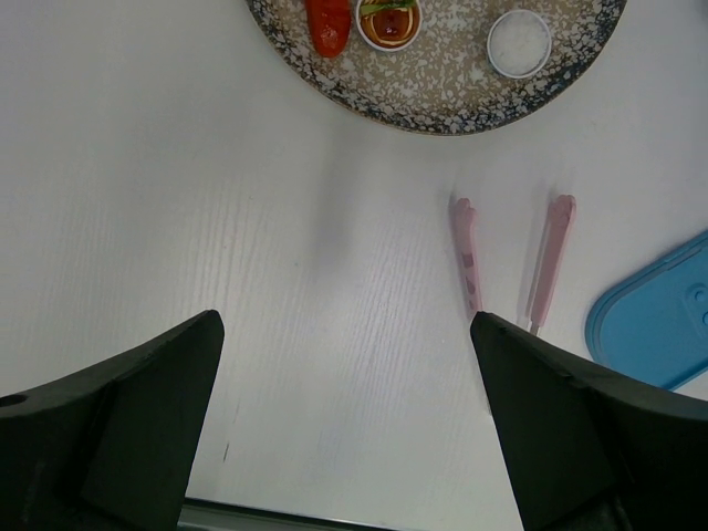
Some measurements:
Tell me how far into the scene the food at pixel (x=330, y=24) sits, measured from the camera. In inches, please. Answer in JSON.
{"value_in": 10}
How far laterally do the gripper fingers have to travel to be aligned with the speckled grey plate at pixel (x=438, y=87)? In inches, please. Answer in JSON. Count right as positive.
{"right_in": 2}
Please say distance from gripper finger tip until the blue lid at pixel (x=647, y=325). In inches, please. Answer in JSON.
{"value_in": 12}
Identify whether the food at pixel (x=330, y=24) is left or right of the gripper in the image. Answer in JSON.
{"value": "left"}
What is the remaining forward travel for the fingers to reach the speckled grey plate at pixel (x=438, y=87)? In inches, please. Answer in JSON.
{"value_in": 8}
